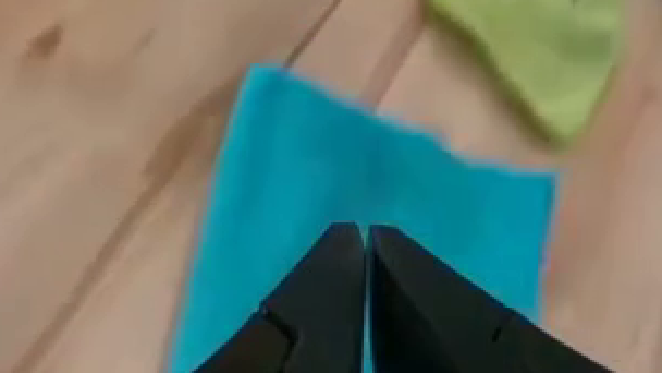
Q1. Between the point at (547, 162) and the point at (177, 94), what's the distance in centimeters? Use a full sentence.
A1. The actual distance between the point at (547, 162) and the point at (177, 94) is close to 19.1 cm.

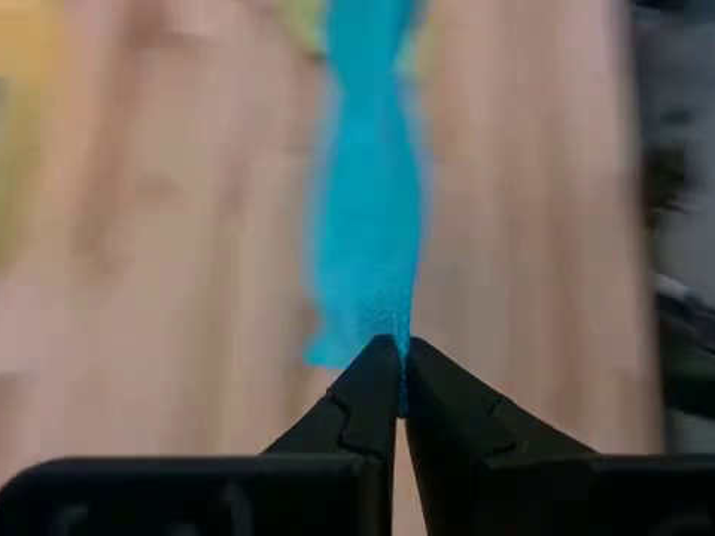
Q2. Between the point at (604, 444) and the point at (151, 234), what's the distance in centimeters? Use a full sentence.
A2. The actual distance between the point at (604, 444) and the point at (151, 234) is close to 41.7 cm.

